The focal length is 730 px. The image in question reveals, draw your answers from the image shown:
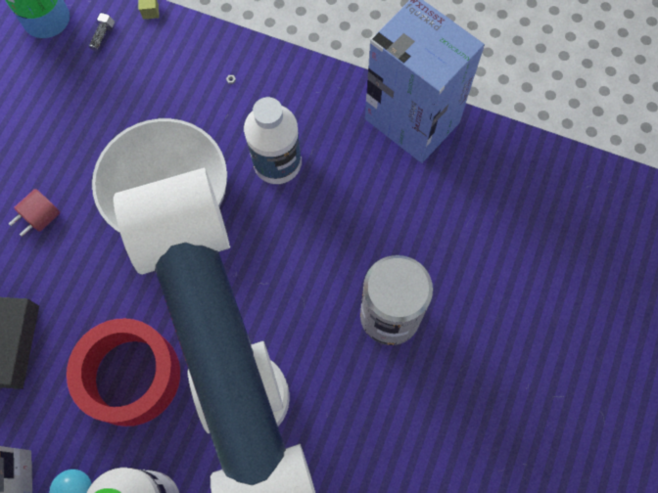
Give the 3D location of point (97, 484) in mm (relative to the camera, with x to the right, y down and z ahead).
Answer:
(-204, 210, 652)

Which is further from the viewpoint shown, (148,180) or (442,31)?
(148,180)

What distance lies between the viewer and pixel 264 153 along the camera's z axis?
0.788m

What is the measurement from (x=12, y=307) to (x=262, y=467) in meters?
0.381

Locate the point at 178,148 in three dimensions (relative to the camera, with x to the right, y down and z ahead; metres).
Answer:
(-0.175, -0.114, 0.858)

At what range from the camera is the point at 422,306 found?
69.0cm

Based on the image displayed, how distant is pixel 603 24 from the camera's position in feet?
5.972

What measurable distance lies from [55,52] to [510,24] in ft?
4.063

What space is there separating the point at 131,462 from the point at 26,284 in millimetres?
234

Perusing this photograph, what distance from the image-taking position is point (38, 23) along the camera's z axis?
2.971ft

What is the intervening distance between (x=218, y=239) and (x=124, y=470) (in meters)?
0.245

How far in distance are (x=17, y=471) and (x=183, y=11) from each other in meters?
0.578

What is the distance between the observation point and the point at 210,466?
765 mm

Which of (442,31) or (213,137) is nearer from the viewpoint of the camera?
(442,31)

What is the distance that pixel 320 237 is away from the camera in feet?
2.766

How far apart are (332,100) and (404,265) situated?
0.940 ft

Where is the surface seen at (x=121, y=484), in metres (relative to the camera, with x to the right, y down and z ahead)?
(-0.179, 0.207, 0.641)

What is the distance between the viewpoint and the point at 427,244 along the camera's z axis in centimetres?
83.8

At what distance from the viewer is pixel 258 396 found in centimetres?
57.1

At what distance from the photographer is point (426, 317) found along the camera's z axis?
0.811 meters
